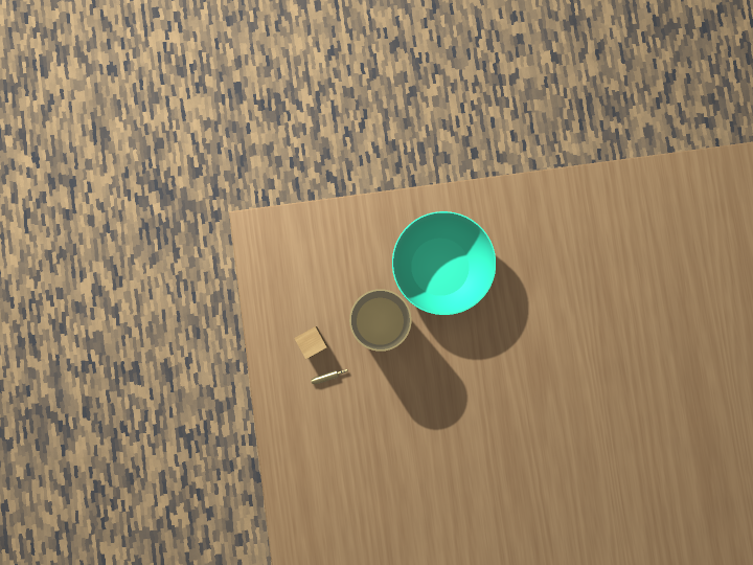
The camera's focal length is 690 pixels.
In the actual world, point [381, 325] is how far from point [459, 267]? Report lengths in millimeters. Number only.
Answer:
127
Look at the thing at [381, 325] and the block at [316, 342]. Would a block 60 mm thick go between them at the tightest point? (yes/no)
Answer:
No
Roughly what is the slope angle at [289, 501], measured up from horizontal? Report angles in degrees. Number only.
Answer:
0
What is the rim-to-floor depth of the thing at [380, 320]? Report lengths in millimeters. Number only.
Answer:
83
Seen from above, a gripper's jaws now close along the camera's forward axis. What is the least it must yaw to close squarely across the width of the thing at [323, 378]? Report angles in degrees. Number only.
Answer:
18
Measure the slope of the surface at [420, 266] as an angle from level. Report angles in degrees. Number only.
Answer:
0
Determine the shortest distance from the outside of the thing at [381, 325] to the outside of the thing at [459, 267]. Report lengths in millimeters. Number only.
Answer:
7
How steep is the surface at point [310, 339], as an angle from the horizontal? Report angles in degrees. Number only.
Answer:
0
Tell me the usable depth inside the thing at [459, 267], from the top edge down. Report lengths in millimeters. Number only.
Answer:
51
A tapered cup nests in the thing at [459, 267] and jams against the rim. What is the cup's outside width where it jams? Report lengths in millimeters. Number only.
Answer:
124
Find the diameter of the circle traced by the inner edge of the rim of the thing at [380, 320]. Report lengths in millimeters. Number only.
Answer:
68
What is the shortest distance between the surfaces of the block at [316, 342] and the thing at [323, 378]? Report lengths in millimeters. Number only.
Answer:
25
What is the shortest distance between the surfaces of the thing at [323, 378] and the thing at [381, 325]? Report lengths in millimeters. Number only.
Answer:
42
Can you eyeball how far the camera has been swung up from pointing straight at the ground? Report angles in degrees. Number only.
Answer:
4
